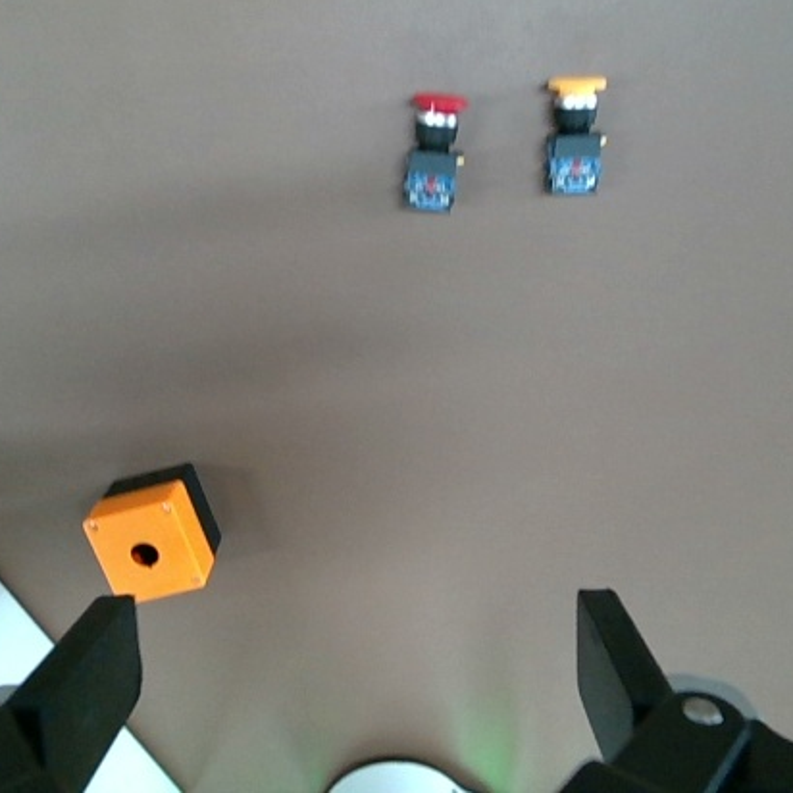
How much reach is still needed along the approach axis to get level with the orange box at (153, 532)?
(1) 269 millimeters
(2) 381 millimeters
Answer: (2) 381 millimeters
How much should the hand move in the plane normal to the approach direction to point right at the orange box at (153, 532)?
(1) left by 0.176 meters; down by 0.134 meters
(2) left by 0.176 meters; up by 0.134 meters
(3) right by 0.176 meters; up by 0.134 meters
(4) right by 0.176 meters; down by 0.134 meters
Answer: (1) left by 0.176 meters; down by 0.134 meters
